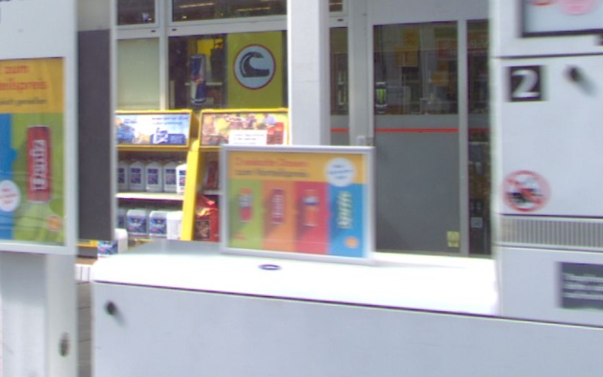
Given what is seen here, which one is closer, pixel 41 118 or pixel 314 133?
pixel 41 118

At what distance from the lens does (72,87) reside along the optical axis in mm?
2263

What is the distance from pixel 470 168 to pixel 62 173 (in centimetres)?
538

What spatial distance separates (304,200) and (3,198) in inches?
151

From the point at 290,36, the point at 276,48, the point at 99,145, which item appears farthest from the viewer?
the point at 276,48

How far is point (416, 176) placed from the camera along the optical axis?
7.34 meters

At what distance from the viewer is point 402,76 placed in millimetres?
11518

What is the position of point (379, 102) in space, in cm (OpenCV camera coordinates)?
(71, -78, 729)

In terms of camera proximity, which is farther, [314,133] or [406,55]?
[406,55]

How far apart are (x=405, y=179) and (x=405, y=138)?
365 mm

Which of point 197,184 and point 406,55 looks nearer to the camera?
point 197,184

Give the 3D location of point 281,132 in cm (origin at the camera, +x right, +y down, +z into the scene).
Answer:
(-18, -48, 678)

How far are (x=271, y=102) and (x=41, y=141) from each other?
5.38 metres

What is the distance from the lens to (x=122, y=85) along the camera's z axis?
8.29ft

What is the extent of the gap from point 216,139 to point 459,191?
2.21 meters

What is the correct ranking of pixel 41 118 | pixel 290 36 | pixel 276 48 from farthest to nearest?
pixel 276 48 > pixel 290 36 > pixel 41 118

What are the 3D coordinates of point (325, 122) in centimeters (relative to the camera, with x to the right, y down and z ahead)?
(18, -52, 646)

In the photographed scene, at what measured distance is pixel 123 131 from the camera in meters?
2.54

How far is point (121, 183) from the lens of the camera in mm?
2519

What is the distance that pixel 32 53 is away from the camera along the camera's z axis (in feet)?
7.45

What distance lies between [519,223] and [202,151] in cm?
414

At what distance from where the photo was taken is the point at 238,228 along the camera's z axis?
270 inches

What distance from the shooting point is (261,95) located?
7680 millimetres
